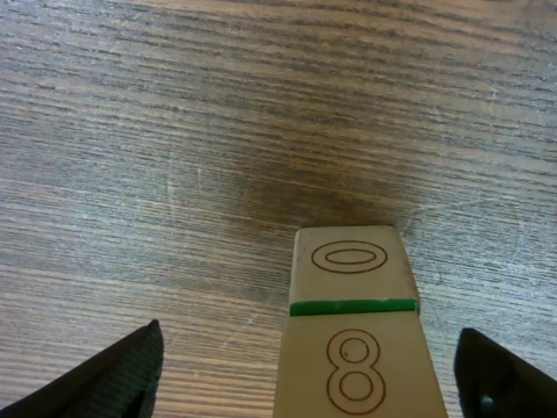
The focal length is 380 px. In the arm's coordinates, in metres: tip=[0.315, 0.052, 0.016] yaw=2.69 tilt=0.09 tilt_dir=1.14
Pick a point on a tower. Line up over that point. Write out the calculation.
Tower: pixel (354, 289)
Spot straight below the gripper: (308, 272)
Gap right in the picture ≈ 0.011 m
Gap up in the picture ≈ 0.018 m (measured parallel to the ground, though from here the point appears below the landing spot)
Picture right, in the arm's axes = (cos(yaw), sin(yaw)) = (cos(2.69), sin(2.69)) = (-0.900, 0.436)
Picture up, in the arm's axes = (-sin(yaw), cos(yaw)) = (-0.436, -0.900)
Move = gap right · picture right + gap up · picture up = 0.011 · (-0.900, 0.436) + 0.018 · (-0.436, -0.900) = (-0.018, -0.011) m
Goal = tip + move = (0.315, 0.052) + (-0.018, -0.011) = (0.297, 0.041) m
Length of the move = √((-0.018)² + (-0.011)²) = 0.021 m
Lined up before moving (within 0.02 m)? 0.021 ≥ 0.02, so no
